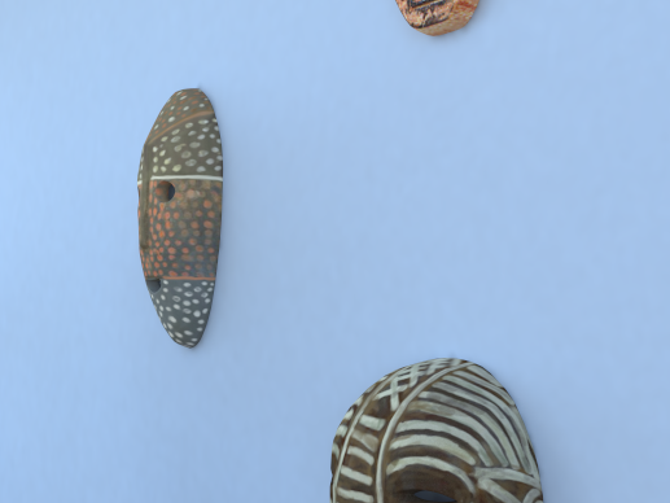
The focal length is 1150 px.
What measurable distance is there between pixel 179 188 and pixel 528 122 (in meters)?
0.86

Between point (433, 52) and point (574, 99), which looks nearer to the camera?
point (574, 99)

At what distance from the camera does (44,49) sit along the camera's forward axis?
3.04 meters

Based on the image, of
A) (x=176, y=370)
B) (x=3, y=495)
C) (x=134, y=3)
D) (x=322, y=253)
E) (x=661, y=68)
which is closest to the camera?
(x=661, y=68)

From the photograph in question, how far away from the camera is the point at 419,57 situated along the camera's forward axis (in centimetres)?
182

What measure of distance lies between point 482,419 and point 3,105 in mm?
2148

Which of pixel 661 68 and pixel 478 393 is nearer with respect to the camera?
pixel 661 68

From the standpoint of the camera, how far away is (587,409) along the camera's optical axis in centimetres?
154

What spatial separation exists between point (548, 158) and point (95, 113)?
4.84 feet

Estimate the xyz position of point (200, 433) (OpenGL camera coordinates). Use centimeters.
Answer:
(-27, -37, -232)

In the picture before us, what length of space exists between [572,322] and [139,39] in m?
1.40

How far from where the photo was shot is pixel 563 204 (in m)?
1.58

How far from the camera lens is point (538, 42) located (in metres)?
1.62

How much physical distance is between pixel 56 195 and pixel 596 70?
5.79 feet

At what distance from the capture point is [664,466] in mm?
1442

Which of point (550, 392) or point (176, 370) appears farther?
point (176, 370)

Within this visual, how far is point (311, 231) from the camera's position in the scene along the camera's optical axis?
2036 millimetres

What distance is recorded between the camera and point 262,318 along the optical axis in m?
2.15

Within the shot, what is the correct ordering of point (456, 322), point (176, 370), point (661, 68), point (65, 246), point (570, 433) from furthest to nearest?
point (65, 246)
point (176, 370)
point (456, 322)
point (570, 433)
point (661, 68)

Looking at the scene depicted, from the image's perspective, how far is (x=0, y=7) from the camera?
332cm

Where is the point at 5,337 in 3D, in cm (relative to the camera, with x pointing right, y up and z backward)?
(-94, -25, -320)

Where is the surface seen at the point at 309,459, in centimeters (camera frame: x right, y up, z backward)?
(-5, -36, -202)

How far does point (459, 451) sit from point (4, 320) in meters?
1.99
